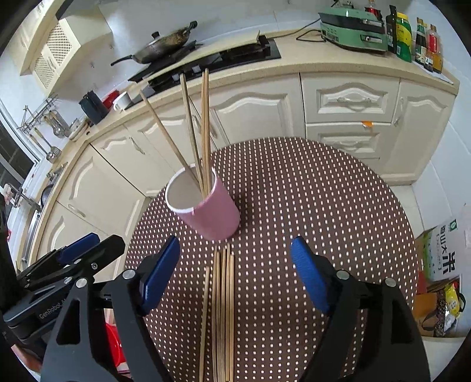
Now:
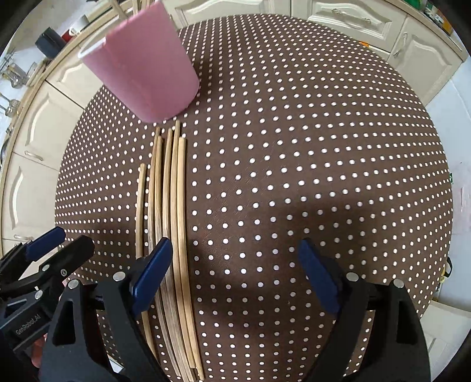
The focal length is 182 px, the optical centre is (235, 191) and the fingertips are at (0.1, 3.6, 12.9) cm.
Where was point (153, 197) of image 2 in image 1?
[215, 286]
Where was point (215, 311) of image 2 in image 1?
[247, 346]
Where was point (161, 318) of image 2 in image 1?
[213, 351]
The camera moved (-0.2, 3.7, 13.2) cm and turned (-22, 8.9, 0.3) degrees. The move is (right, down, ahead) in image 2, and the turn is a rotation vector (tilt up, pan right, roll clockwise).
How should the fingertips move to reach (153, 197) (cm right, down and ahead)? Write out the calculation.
In image 1: (215, 286)
Lens distortion: too large to triangulate
Estimated depth ≈ 13.9 cm
Right of the camera ≈ -6.7 cm
Down from the camera ≈ 0.4 cm
From the fingertips = (right, down, depth) − fingertips = (-6.7, 0.4, 13.9) − (0.1, 3.6, 12.9) = (-6.8, -3.2, 1.0) cm
Is that point where the fingertips would close? no
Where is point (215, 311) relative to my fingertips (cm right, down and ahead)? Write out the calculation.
In image 1: (247, 346)
Lens distortion: too large to triangulate
Estimated depth ≈ 11.5 cm
Right of the camera ≈ -1.5 cm
Down from the camera ≈ 9.1 cm
From the fingertips = (right, down, depth) − fingertips = (-1.5, 9.1, 11.5) − (0.1, 3.6, 12.9) = (-1.6, 5.5, -1.4) cm
Is that point where the fingertips would close? no
